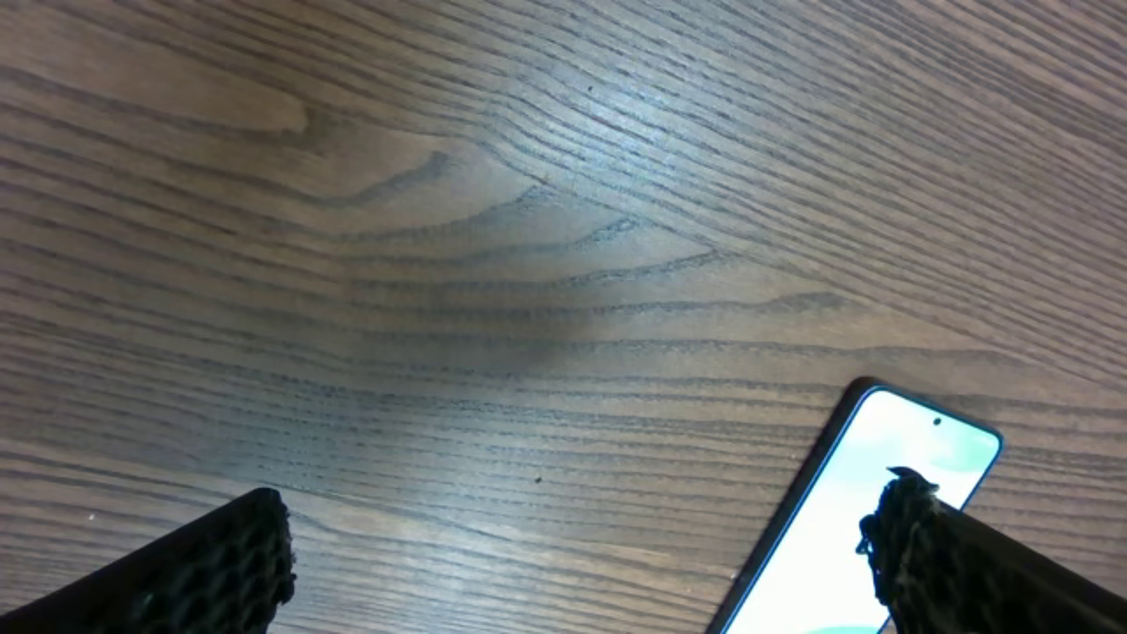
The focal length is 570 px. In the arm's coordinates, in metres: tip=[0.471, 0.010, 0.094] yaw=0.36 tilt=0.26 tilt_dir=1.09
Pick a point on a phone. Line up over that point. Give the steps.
Phone: at (803, 592)
Spot straight below the gripper: (506, 334)
Error right in the image ≈ 0.123 m
Error up in the image ≈ -0.120 m
Image right, in the arm's axes = (cos(yaw), sin(yaw)) = (cos(0.36), sin(0.36)) = (0.936, 0.352)
Image up, in the arm's axes = (-sin(yaw), cos(yaw)) = (-0.352, 0.936)
Move = error right × image right + error up × image up = 0.123 × (0.936, 0.352) + (-0.120) × (-0.352, 0.936) = (0.157, -0.069) m
New position = tip + move = (0.471, 0.010) + (0.157, -0.069) = (0.628, -0.059) m
Length of the move = √(0.157² + (-0.069)²) = 0.171 m
Already lined up (within 0.02 m)? 0.171 ≥ 0.02, so no
